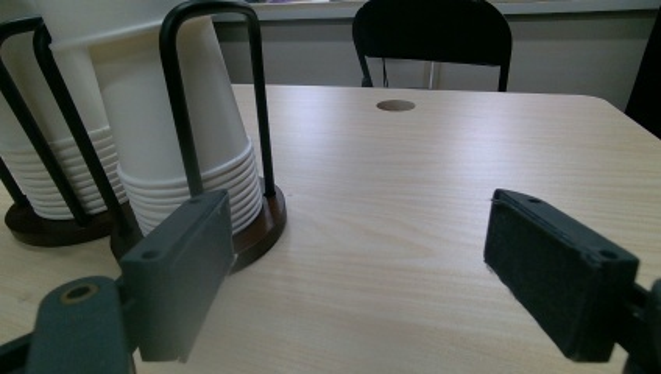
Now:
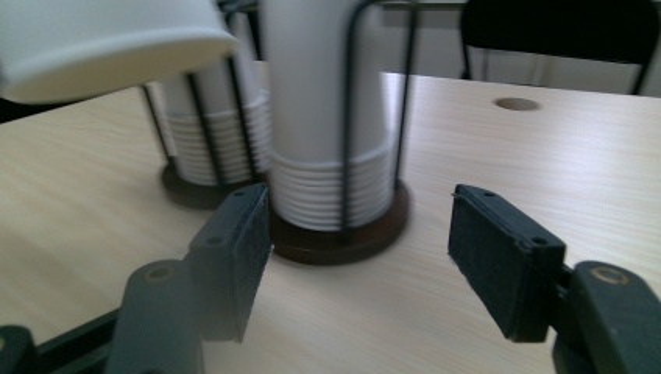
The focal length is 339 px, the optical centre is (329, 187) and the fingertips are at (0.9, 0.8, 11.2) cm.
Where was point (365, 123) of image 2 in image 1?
[212, 134]
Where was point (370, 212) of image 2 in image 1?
[240, 222]
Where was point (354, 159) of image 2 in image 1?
[209, 172]
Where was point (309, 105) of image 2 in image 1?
[147, 121]
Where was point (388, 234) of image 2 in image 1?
[262, 241]
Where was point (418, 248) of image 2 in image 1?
[293, 251]
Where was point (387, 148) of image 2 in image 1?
[246, 156]
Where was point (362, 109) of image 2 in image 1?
[207, 120]
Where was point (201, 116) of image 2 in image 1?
[43, 143]
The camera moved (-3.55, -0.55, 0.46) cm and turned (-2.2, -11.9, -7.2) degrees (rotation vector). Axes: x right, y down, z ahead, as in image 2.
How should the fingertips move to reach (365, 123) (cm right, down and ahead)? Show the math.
Match in image 1: (212, 134)
Lens distortion: small
Corrected for the turn = (212, 134) rotated by (2.2, 11.9, 7.2) degrees = (294, 114)
Shift in x = 294 - 365 = -71 px
Pixels from centre = 294 - 329 = -35 px
Depth = (focal length * move right - pixels from centre * move ahead) / shift = (339 * (-3.55) - (-35) * 0.46) / (-71) = (-1203.45 - (-16.1)) / (-71) = -1187.35 / (-71) = 16.7 cm
Right of the camera = (x - centre x) * depth / focal length = (365 - 329) * 16.7 / 339 = 1.8 cm
Down from the camera = (y - centre y) * depth / focal length = (123 - 187) * 16.7 / 339 = -3.2 cm
From the fingertips = (right, down, depth) - fingertips = (1.8, -3.2, 16.7) - (0.9, 0.8, 11.2) = (0.9, -4.0, 5.5) cm
Would the fingertips close on that exact spot? no
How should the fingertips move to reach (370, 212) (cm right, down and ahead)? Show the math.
Match in image 1: (240, 222)
Lens distortion: small
Corrected for the turn = (240, 222) rotated by (2.2, 11.9, 7.2) degrees = (310, 201)
Shift in x = 310 - 370 = -60 px
Pixels from centre = 310 - 329 = -19 px
Depth = (focal length * move right - pixels from centre * move ahead) / shift = (339 * (-3.55) - (-19) * 0.46) / (-60) = (-1203.45 - (-8.74)) / (-60) = -1194.71 / (-60) = 19.9 cm
Right of the camera = (x - centre x) * depth / focal length = (370 - 329) * 19.9 / 339 = 2.4 cm
Down from the camera = (y - centre y) * depth / focal length = (212 - 187) * 19.9 / 339 = 1.5 cm
From the fingertips = (right, down, depth) - fingertips = (2.4, 1.5, 19.9) - (0.9, 0.8, 11.2) = (1.5, 0.7, 8.7) cm
Would the fingertips close on that exact spot? no
